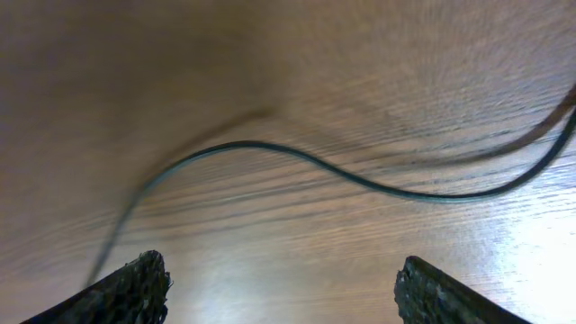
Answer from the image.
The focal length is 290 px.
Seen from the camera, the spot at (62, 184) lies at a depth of 24.0 centimeters.
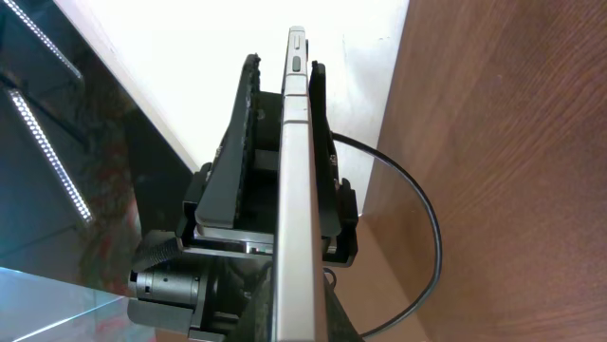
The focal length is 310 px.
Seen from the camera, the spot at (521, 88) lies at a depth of 29.8 centimeters.
